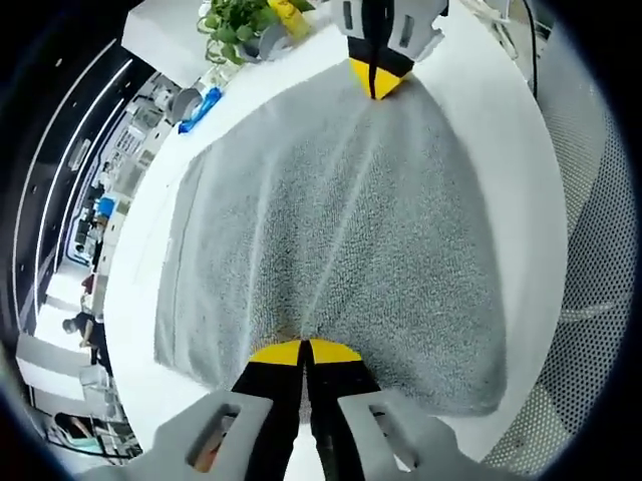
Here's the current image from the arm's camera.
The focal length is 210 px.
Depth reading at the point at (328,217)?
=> around 0.133 meters
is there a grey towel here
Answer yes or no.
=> yes
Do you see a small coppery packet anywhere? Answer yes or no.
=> no
